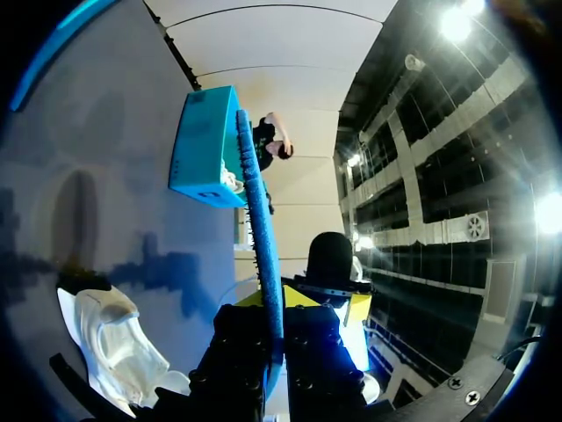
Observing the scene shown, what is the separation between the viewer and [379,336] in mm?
4434

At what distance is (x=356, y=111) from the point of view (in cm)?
468.0

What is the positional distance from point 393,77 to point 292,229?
4730 mm

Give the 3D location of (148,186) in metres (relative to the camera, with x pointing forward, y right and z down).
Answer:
(0.314, -0.271, -0.059)

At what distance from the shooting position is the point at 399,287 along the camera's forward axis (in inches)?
162.06

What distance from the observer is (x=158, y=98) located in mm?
291

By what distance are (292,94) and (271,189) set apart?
53.44 inches

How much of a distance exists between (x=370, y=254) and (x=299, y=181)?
431.7 centimetres

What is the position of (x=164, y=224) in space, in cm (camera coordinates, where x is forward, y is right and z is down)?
(37.8, -27.0, 2.2)

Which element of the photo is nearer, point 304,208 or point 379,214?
point 304,208

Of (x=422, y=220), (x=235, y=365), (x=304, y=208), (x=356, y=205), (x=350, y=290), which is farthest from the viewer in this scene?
(x=356, y=205)

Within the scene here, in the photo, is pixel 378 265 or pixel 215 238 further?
pixel 378 265

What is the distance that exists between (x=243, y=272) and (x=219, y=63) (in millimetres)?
2424

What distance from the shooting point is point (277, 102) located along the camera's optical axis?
2.06 meters

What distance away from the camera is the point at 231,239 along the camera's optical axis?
98.3 cm

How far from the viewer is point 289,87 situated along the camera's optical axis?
70.84 inches

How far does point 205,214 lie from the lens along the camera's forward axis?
0.63 metres

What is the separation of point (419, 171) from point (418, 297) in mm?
3086

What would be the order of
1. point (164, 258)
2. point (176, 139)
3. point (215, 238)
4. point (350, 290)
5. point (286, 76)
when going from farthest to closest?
point (286, 76), point (215, 238), point (176, 139), point (164, 258), point (350, 290)

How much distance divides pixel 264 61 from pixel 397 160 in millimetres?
4220

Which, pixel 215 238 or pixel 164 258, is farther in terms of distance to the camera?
pixel 215 238

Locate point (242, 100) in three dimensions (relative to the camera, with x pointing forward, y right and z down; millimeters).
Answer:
(1999, -462, -1450)

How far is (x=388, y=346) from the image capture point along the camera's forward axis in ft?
12.82
